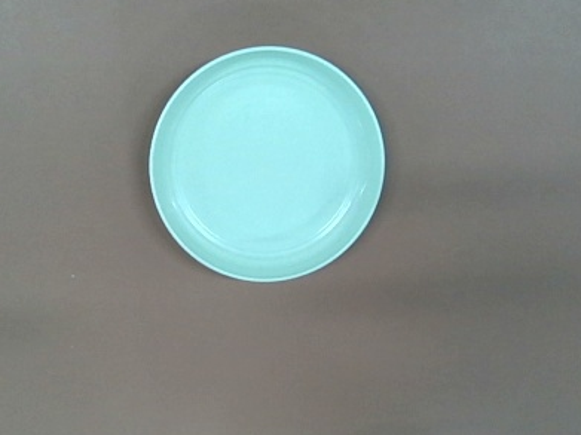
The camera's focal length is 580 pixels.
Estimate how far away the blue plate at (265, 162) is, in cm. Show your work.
True size ≈ 20.0 cm
Edge pixels: (267, 46), (267, 281)
Size in pixels = 281 − 46 = 235 px
Distance from the camera = focal length × true size / size in pixels = 580 × 20.0 / 235 = 49.4 cm
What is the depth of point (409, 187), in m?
0.52
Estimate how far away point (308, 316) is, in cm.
55.8
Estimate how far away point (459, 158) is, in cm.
50.8
